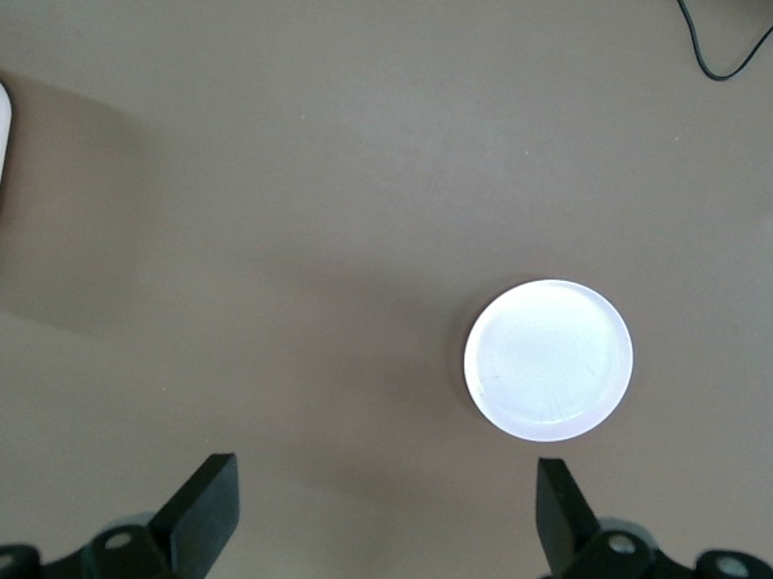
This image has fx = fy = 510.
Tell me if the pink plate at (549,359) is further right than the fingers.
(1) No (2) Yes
(2)
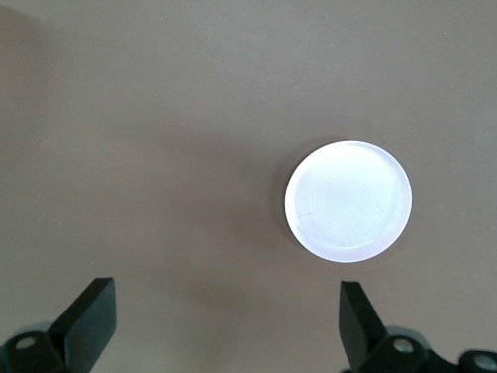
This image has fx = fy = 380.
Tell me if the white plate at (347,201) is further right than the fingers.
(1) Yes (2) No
(1)
